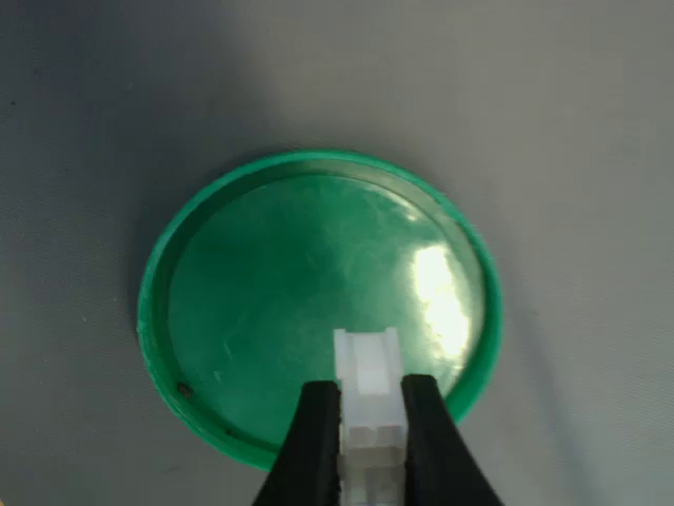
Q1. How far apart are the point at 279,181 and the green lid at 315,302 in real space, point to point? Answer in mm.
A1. 31

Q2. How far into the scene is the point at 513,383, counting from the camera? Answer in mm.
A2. 171

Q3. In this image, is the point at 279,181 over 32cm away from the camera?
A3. No

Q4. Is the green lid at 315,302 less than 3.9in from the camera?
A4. No

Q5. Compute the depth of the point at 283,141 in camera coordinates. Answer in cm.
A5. 14.5

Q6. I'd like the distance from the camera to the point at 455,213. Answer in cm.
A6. 14.8

